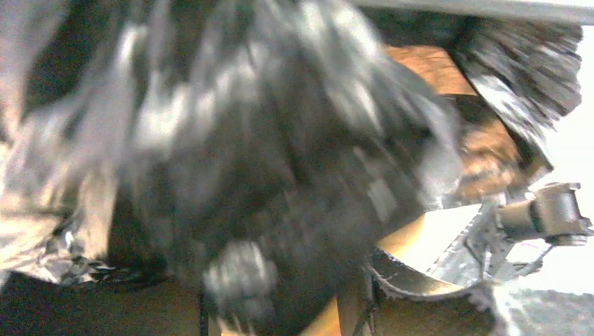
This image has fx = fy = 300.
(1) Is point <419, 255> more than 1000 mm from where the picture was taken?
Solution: no
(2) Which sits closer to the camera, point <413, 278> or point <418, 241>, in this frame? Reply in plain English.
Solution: Looking at point <413, 278> and point <418, 241>, the camera sits closer to point <413, 278>.
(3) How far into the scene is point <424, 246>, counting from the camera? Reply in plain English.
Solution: The z-distance from the camera to point <424, 246> is 466 mm.
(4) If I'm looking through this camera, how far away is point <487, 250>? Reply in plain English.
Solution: Point <487, 250> sits 490 mm from the camera.
